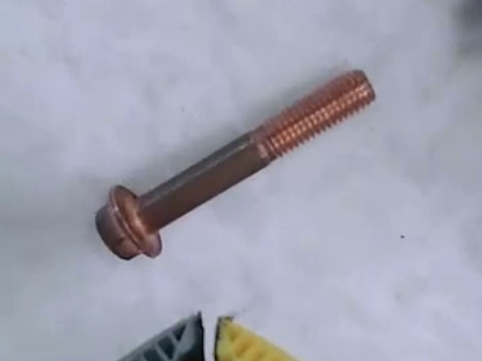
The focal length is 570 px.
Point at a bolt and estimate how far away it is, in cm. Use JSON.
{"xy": [131, 220], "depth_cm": 14.9}
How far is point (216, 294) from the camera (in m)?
0.176
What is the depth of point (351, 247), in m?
0.170
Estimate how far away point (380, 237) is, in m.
0.168
